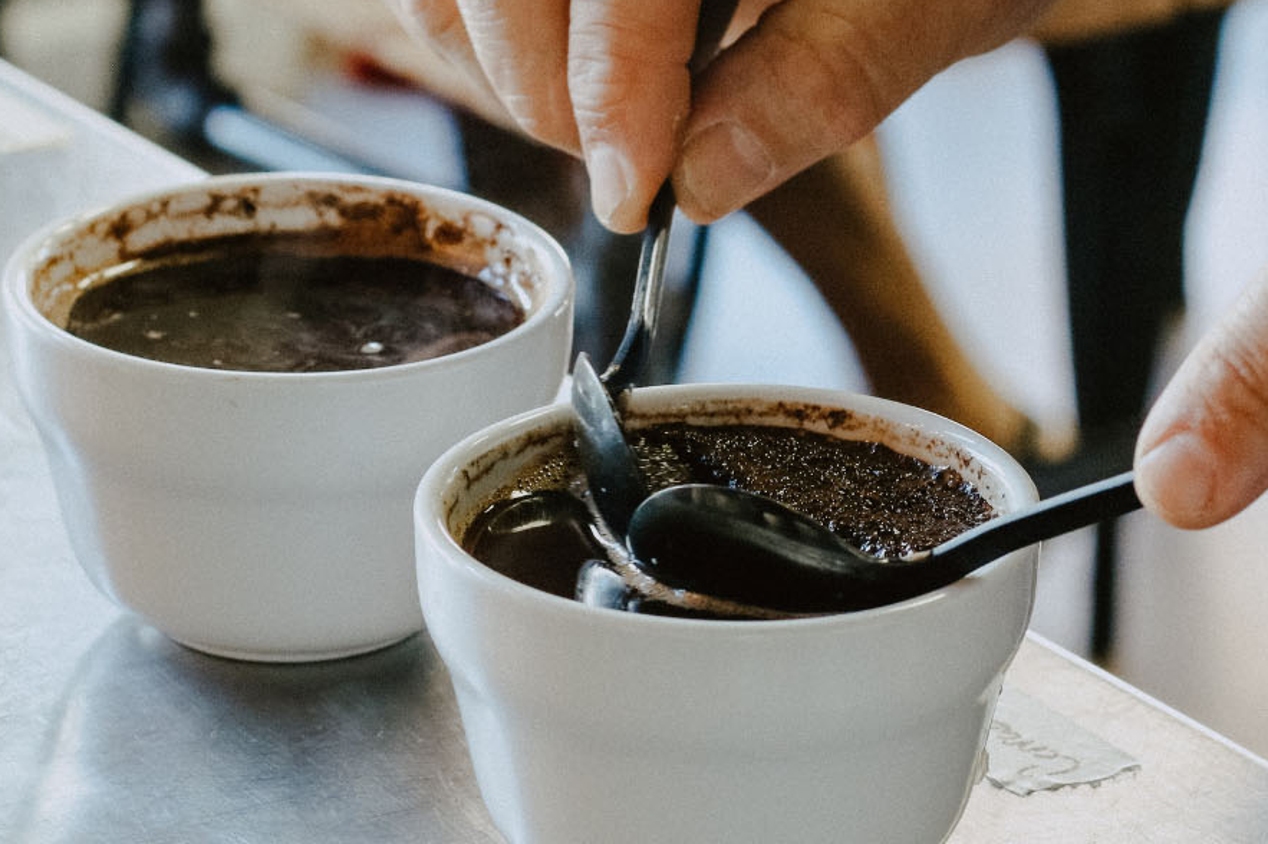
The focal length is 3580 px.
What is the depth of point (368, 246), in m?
0.67
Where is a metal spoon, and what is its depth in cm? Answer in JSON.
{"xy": [836, 569], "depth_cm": 53.1}
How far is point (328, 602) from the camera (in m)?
0.61
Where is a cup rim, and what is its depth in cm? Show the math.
Position in the image: (675, 402)
Edge pixels: (412, 520), (1033, 497)
Size in pixels = √((1033 − 412)² + (520 − 497)²) = 621 px
Actual size ≈ 9.7 cm
Distance from the camera = focal length × actual size / size in pixels = 3580 × 9.7 / 621 = 55.9 cm
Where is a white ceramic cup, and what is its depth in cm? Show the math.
Position in the image: (723, 701)
Edge pixels: (455, 682), (985, 715)
Size in pixels = √((985 − 455)² + (715 − 682)²) = 531 px
Actual size ≈ 7.9 cm
Distance from the camera = focal length × actual size / size in pixels = 3580 × 7.9 / 531 = 53.3 cm
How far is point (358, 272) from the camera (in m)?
0.66
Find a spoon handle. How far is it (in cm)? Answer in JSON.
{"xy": [659, 214], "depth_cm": 63.4}
